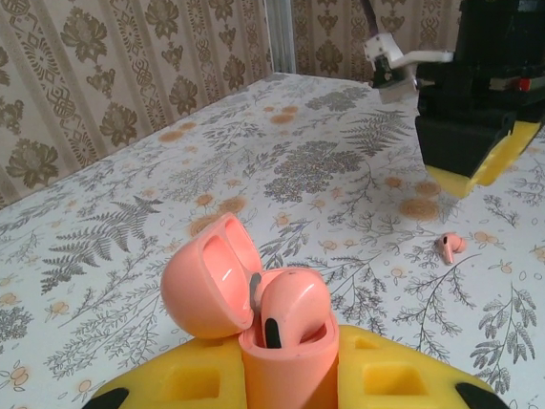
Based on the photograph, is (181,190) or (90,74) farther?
(90,74)

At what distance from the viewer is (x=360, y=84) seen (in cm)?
70.6

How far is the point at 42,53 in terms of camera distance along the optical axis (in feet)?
1.662

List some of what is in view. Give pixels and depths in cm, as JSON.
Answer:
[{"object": "open charging case", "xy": [286, 365], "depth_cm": 6.8}]

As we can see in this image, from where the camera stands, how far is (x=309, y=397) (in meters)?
0.070

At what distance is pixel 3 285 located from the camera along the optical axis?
1.187ft

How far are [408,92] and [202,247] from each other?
0.285 meters

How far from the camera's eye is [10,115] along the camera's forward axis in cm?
49.8

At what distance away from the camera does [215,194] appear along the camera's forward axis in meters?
0.451

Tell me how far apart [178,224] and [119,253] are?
2.62 inches

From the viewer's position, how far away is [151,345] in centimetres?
28.5

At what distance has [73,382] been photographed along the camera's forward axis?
0.267 metres

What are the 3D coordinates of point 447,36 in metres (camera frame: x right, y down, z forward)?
(0.308, -0.295, 0.643)

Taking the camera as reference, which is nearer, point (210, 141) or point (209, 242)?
point (209, 242)

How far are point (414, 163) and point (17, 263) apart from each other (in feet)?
1.495

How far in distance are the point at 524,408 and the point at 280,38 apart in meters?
0.806

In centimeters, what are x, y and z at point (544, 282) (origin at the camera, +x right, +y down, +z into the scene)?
(21.6, 6.2, 28.5)

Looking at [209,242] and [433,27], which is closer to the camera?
[209,242]
